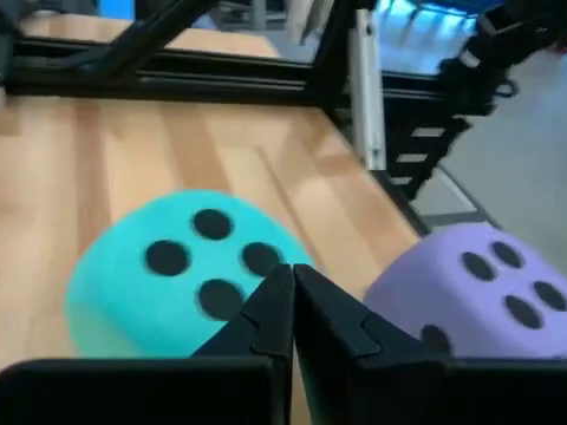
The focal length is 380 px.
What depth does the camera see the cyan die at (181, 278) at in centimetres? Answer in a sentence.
The camera sees the cyan die at (181, 278) at a depth of 13.4 cm.
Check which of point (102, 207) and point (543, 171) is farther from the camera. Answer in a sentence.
Seen from the camera, of point (102, 207) and point (543, 171) the further one is point (543, 171).
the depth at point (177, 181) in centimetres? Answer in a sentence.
Seen from the camera, point (177, 181) lies at a depth of 28.8 cm.
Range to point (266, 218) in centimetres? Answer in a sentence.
Relative to the camera, point (266, 218) sits at a depth of 16.7 cm.
